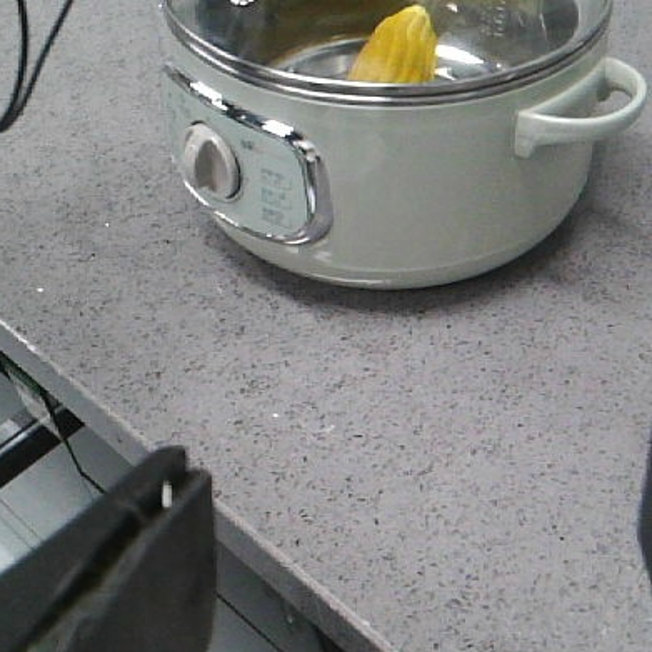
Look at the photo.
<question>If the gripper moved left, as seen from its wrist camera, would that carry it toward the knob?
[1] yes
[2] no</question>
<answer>1</answer>
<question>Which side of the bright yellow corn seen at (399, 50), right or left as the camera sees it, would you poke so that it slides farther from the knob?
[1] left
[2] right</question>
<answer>1</answer>
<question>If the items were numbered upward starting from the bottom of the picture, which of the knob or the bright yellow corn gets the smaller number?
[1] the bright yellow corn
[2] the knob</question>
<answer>2</answer>
